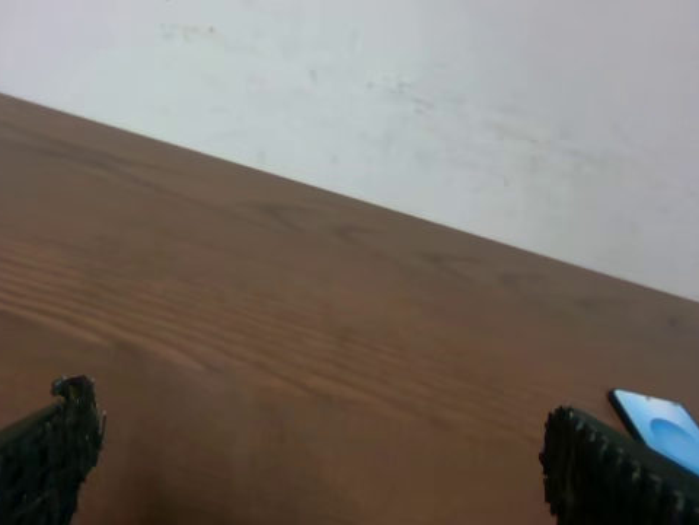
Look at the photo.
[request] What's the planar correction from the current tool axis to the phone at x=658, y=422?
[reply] right 29.0 centimetres and down 22.6 centimetres
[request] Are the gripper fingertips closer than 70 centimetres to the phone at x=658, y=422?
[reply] yes
